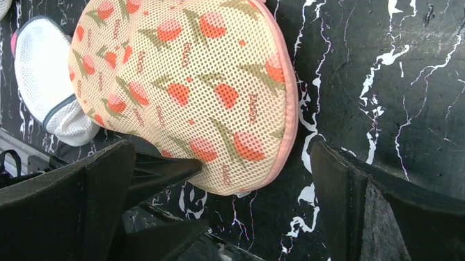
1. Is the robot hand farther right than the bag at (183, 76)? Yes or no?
Yes
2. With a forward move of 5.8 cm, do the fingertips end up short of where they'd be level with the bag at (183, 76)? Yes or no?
Yes
